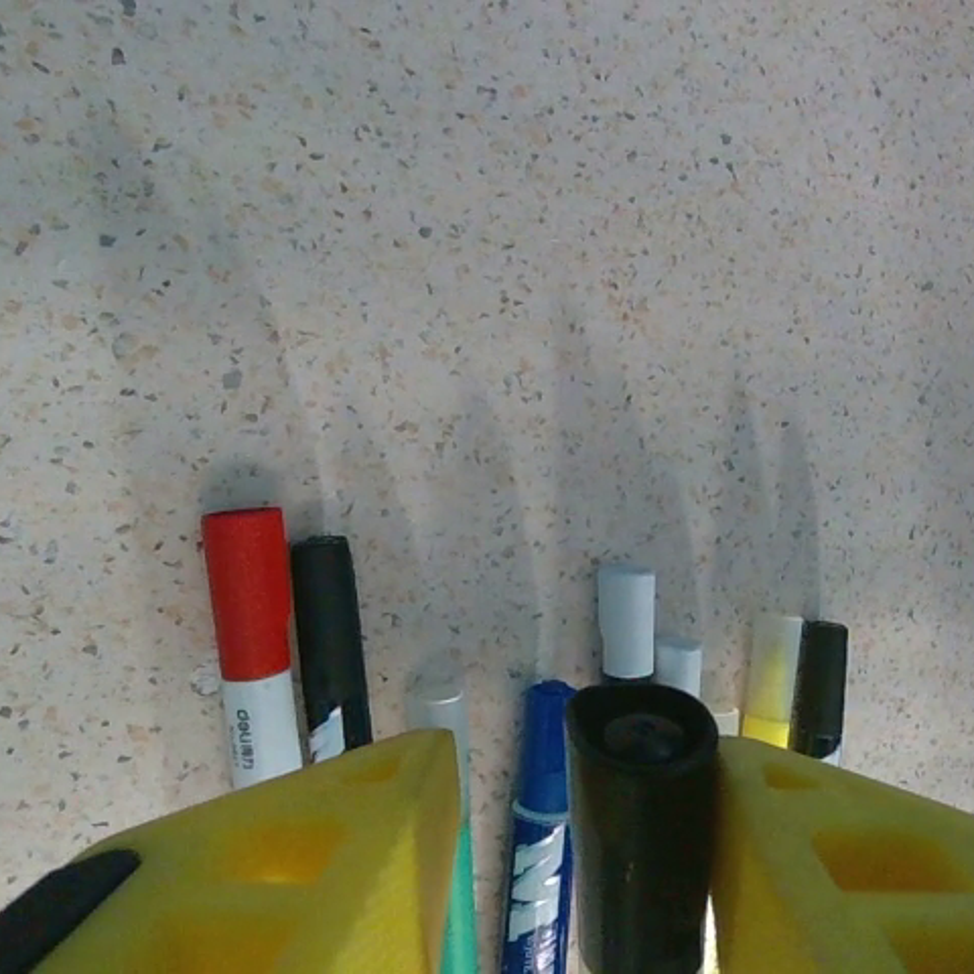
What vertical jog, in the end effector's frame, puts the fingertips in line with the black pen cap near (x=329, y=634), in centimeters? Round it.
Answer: You'd move 4 centimeters down.
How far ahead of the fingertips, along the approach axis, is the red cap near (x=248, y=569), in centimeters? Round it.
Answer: 8 centimeters or so.
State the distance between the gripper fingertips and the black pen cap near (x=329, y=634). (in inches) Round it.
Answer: That's about 4 inches.
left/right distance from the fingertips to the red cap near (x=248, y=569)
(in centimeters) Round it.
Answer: Best guess: 7 centimeters to the left.
